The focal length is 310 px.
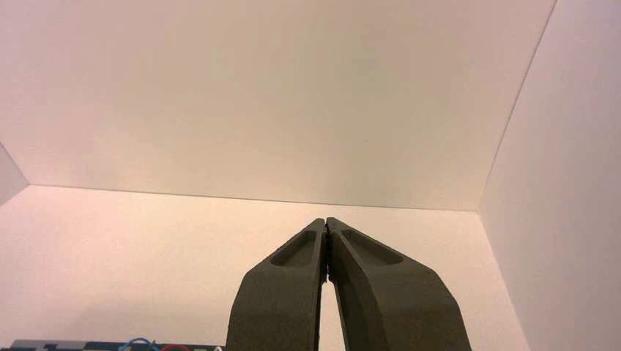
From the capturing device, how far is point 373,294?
7.3 cm

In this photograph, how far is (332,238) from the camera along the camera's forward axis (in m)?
0.122

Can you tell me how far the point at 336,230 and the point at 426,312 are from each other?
5.4 cm

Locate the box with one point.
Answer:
(45, 345)

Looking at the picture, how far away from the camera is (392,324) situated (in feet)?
0.226

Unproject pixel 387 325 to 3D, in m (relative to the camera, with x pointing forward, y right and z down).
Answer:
(0.069, 0.018, 0.033)

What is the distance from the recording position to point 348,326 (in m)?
0.106

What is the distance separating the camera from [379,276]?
0.265ft

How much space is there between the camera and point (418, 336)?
0.069 m

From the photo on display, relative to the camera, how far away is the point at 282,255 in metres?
0.097

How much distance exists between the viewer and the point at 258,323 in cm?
6.9

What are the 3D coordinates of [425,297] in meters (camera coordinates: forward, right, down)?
(0.072, 0.028, 0.028)
